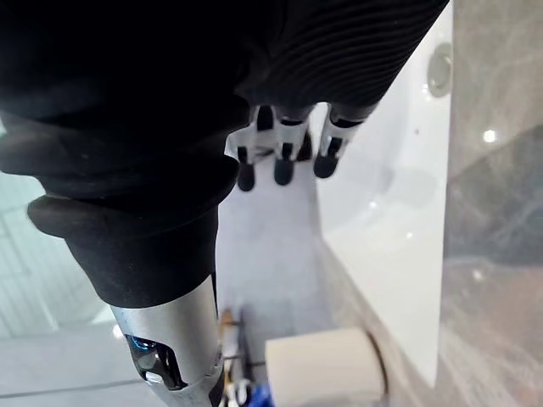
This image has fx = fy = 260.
Query: camera to the surface at (89,216) distance pls
A. 6.5 inches
B. 2.0 inches
C. 3.6 inches
Result: B
Query: camera to the surface at (165,305) distance pls
A. 1.5 inches
B. 2.5 inches
Result: B
Query: camera to the surface at (290,41) distance pls
A. 2.4 inches
B. 1.6 inches
C. 1.1 inches
Result: A
Query: camera to the surface at (21,104) distance pls
A. 3.2 inches
B. 13.1 inches
C. 6.5 inches
D. 1.6 inches
Result: D
